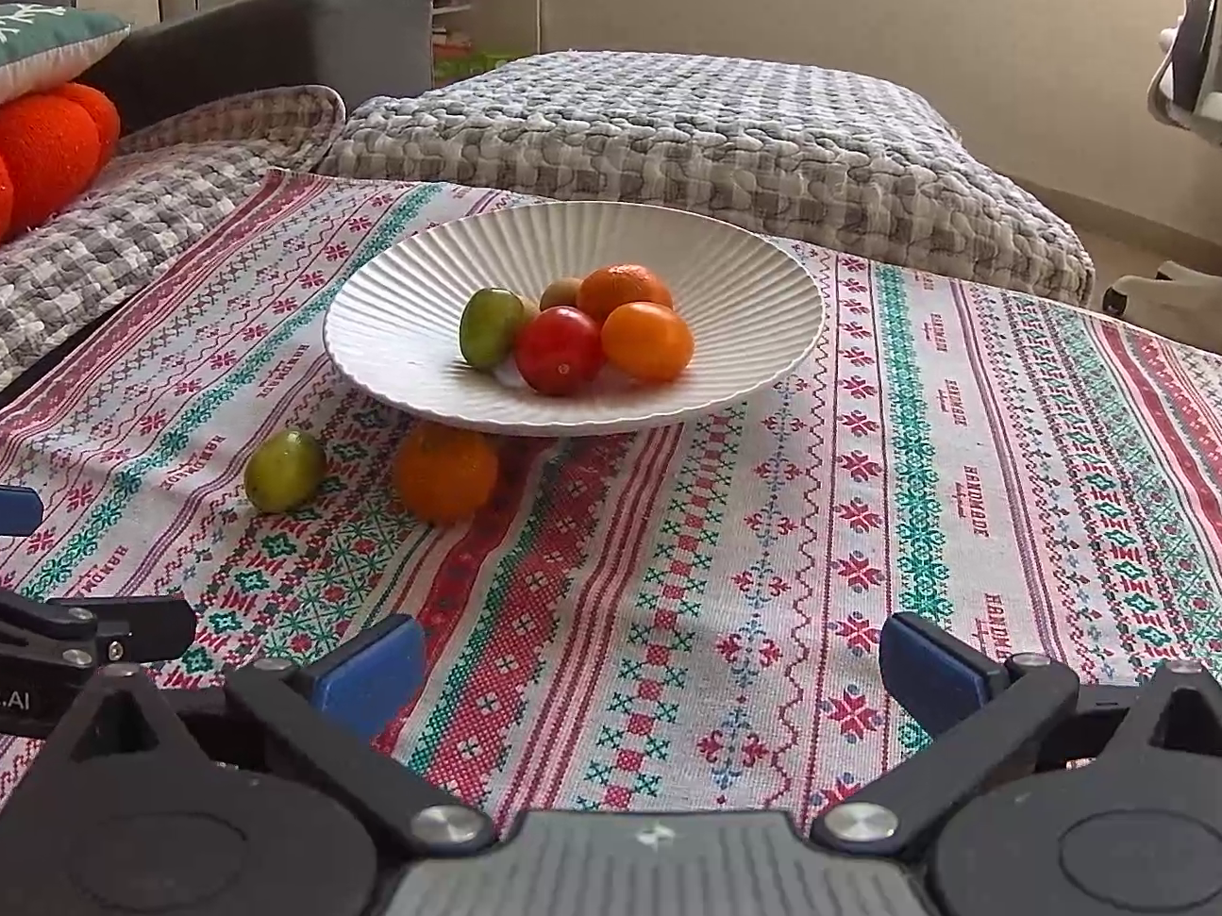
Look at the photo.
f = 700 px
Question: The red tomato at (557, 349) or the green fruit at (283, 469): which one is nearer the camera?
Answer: The green fruit.

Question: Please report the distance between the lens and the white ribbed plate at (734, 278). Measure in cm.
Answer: 33.0 centimeters.

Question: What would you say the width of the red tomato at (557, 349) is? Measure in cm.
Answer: 3.4 centimeters.

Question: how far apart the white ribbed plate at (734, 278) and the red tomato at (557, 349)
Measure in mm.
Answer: 106 millimeters.

